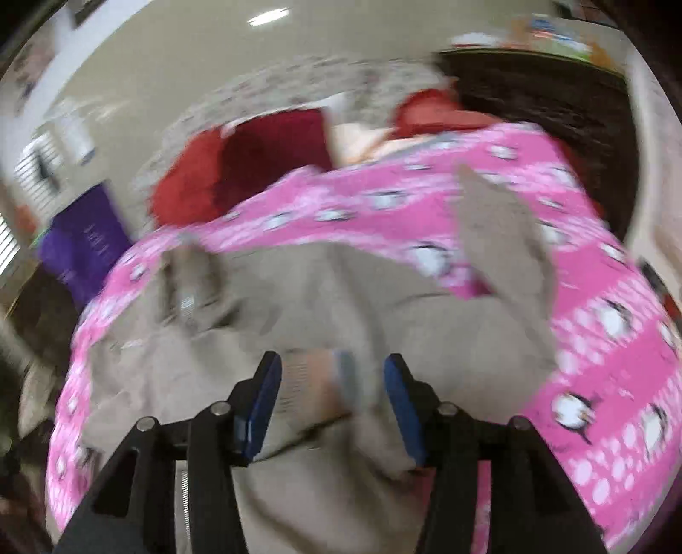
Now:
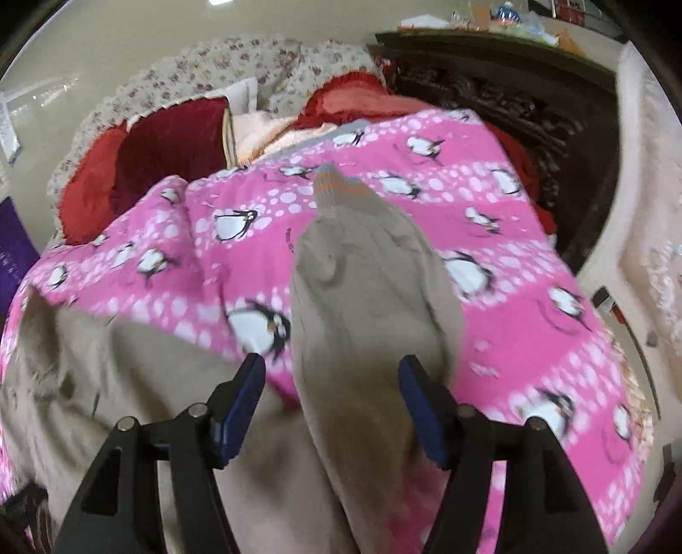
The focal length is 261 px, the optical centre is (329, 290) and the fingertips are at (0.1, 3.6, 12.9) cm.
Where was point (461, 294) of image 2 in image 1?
[549, 243]
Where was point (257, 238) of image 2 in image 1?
[408, 207]
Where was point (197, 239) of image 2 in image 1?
[354, 208]
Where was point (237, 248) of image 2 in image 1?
[394, 213]
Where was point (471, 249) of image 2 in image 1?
[548, 219]
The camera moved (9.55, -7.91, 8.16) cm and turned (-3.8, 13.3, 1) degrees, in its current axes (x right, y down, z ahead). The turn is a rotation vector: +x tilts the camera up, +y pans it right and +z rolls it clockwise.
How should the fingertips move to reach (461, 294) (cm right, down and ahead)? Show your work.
Same point in image 1: (549, 243)
Lens distortion: too large to triangulate
Depth ≈ 19.4 cm
Right of the camera ≈ 10.8 cm
Down from the camera ≈ 0.3 cm
From the fingertips = (right, down, depth) − fingertips = (10.8, 0.3, 19.4) − (0.1, 3.6, 12.9) = (10.7, -3.3, 6.5) cm
Between the fingers? no
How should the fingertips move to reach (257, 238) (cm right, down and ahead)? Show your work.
Same point in image 1: (408, 207)
Lens distortion: too large to triangulate
Depth ≈ 23.7 cm
Right of the camera ≈ -6.8 cm
Down from the camera ≈ -4.9 cm
From the fingertips = (right, down, depth) − fingertips = (-6.8, -4.9, 23.7) − (0.1, 3.6, 12.9) = (-6.9, -8.5, 10.8) cm
Between the fingers? no
